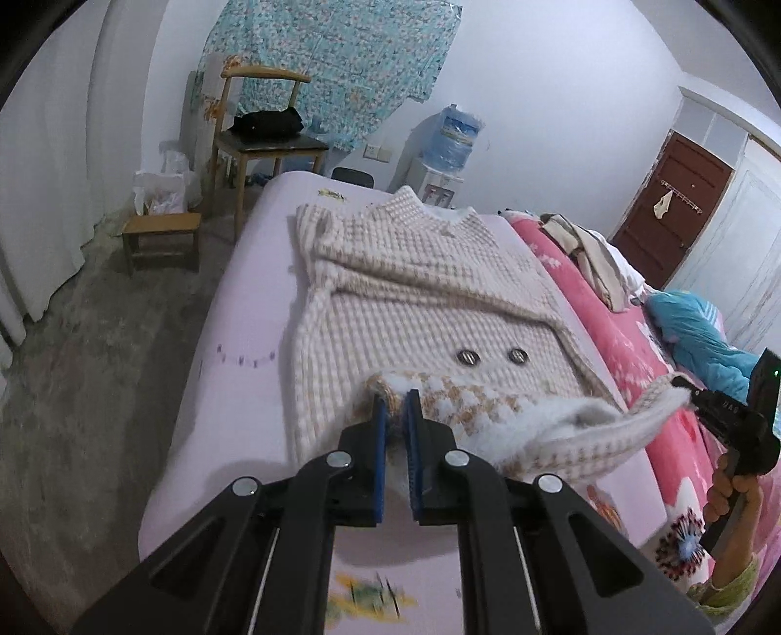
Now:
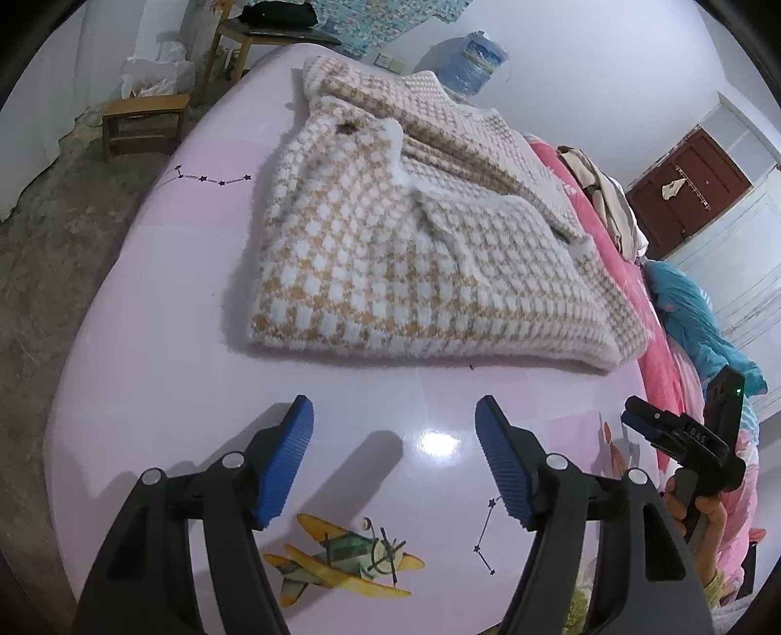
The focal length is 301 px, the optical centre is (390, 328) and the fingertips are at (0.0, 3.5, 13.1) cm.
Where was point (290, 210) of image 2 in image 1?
[308, 389]
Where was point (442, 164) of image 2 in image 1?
[421, 301]
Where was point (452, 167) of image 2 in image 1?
[430, 300]
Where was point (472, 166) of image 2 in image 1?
[448, 294]
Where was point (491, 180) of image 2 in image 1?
[466, 300]
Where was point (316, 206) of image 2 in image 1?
[325, 387]
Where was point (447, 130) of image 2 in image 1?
[422, 268]
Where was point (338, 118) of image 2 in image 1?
[330, 288]
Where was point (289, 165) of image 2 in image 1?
[301, 348]
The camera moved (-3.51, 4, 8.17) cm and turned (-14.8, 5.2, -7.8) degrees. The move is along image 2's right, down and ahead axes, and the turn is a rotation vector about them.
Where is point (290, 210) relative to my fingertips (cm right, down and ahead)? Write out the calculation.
Match in image 1: (308, 389)
Lens distortion: too large to triangulate
Depth by eye ≈ 14.4 cm
Right of the camera ≈ -5.3 cm
Down from the camera ≈ -6.2 cm
From the fingertips = (right, down, depth) - fingertips = (-5.3, -6.2, 14.4) - (0.0, 3.5, 13.1) = (-5.3, -9.7, 1.3) cm
Would closing now pinch that exact spot? no
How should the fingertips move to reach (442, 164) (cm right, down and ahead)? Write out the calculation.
Match in image 1: (421, 301)
Lens distortion: too large to triangulate
Depth by eye ≈ 25.6 cm
Right of the camera ≈ 5.1 cm
Down from the camera ≈ -15.7 cm
From the fingertips = (right, down, depth) - fingertips = (5.1, -15.7, 25.6) - (0.0, 3.5, 13.1) = (5.1, -19.2, 12.5) cm
Would closing now pinch that exact spot? no
